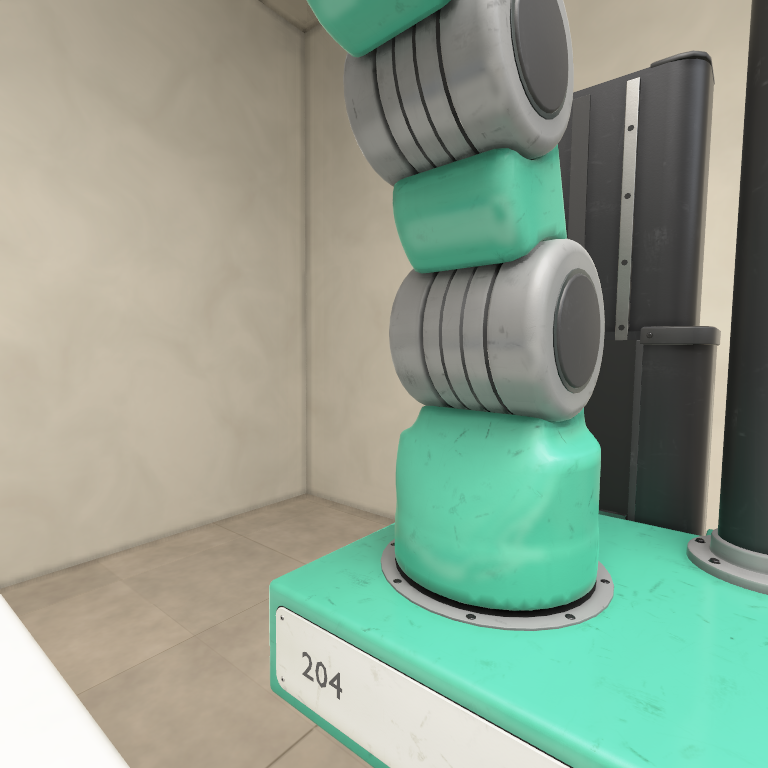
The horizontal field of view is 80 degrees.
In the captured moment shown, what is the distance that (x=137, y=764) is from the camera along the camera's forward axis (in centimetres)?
108.4

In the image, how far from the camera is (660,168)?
1.335 ft

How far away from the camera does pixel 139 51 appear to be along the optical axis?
2168mm

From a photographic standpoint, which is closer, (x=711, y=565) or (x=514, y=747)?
(x=514, y=747)

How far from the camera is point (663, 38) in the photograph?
1.722 meters

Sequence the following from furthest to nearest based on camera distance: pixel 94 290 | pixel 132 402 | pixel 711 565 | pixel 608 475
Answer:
pixel 132 402 > pixel 94 290 > pixel 608 475 > pixel 711 565

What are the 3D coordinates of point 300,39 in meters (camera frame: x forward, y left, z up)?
(2.899, 0.529, 2.184)

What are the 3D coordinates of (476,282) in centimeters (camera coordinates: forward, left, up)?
(27.8, -5.6, 6.2)

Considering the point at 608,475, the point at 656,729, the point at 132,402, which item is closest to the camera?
the point at 656,729

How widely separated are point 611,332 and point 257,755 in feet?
4.198

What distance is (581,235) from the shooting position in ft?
1.471

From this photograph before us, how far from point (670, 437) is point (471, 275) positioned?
0.264 meters

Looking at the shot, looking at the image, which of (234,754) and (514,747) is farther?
(234,754)

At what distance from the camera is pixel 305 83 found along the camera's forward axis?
2.940 metres

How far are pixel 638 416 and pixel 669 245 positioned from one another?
15.5cm

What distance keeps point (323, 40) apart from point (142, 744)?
3462 mm

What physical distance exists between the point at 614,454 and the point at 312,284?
2.746 metres

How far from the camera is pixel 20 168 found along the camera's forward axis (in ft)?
6.055

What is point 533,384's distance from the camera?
0.258m

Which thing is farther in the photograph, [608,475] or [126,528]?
[126,528]

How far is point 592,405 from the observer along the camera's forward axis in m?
0.448

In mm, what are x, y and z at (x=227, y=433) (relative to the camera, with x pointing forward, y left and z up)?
(2643, 904, -286)

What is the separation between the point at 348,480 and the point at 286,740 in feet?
5.749
